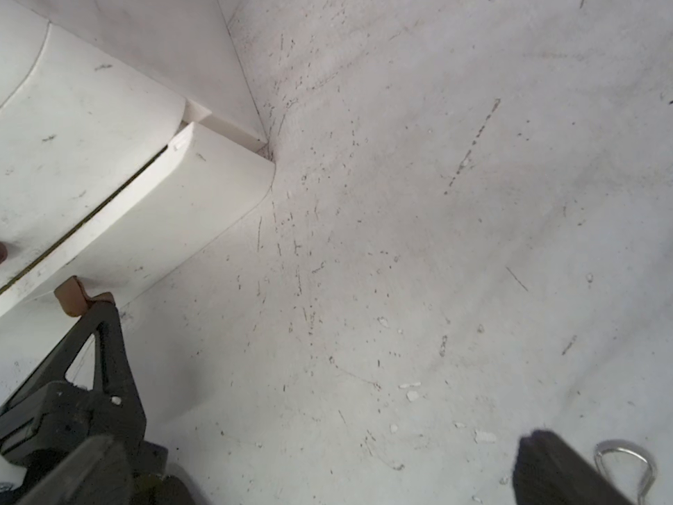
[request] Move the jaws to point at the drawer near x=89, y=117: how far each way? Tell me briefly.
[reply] 0.104 m left and 0.021 m up should do it.
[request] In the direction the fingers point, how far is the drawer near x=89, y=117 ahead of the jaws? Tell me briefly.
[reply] About 0.141 m.
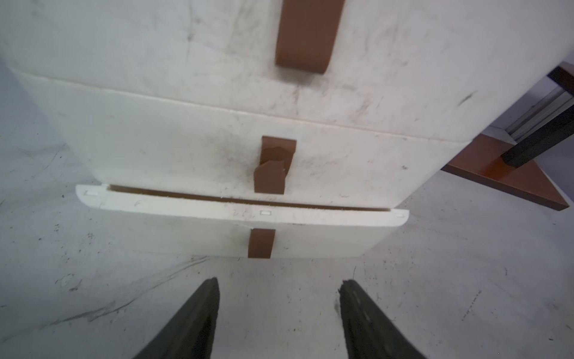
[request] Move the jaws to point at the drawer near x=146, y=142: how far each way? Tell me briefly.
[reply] 0.075 m left and 0.054 m up should do it.
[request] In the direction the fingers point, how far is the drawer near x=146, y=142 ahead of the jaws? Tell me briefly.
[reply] About 0.044 m.
